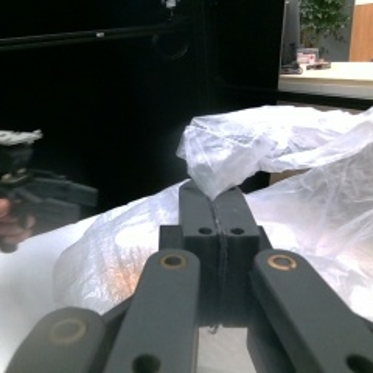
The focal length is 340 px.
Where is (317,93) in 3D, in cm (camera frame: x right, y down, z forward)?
(45.4, -32.1, 118.0)

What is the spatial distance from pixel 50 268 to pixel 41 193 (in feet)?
0.55

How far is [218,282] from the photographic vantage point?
0.08 m

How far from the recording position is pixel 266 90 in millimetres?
1348

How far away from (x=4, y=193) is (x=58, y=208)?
2.68 inches

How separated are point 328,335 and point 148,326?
0.03m

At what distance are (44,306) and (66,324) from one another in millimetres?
468

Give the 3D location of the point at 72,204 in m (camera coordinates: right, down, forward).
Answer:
(-0.155, 0.024, 0.455)

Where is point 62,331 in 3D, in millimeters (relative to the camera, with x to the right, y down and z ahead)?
(-20, 23, 53)

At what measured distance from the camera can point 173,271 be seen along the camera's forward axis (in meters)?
0.07

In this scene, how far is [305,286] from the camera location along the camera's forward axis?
0.207ft

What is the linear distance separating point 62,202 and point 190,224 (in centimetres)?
39.6

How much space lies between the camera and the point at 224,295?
84mm

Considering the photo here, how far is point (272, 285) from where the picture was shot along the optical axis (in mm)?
64

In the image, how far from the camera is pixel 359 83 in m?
1.18

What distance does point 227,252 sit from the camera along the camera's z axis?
8.2cm

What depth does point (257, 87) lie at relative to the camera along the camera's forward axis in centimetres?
140.9

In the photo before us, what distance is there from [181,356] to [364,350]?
26 millimetres

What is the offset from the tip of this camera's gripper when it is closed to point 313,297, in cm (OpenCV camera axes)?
(1.7, 1.3, -5.2)
